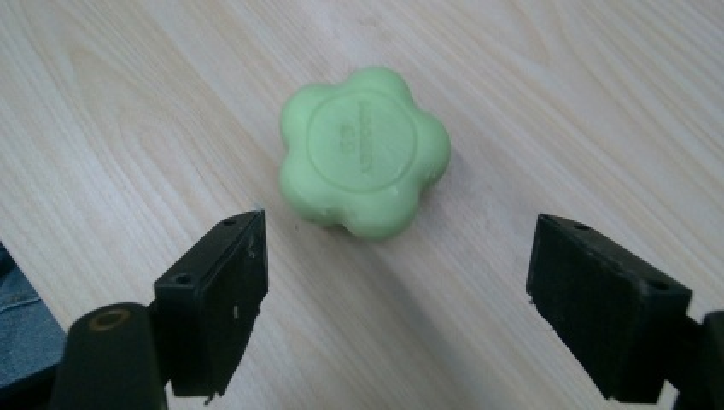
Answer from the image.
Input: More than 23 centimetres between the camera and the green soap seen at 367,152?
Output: no
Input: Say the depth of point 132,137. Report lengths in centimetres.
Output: 16.2 centimetres
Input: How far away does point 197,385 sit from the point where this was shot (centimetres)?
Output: 6.7 centimetres
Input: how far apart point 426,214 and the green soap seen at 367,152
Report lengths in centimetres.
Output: 4.5 centimetres
